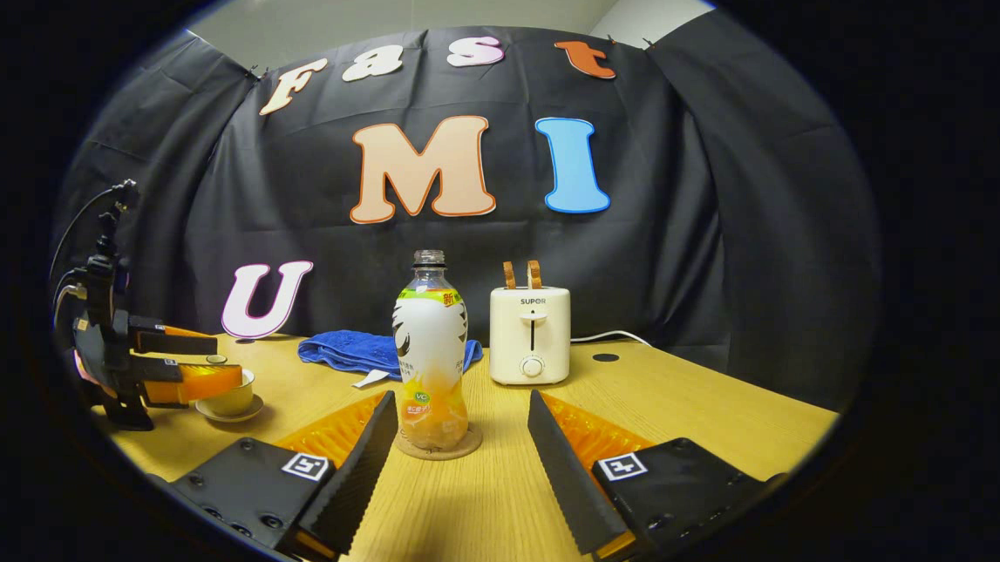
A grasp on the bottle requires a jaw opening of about 2 inches.
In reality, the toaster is 5 inches wide.
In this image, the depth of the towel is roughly 20 inches.
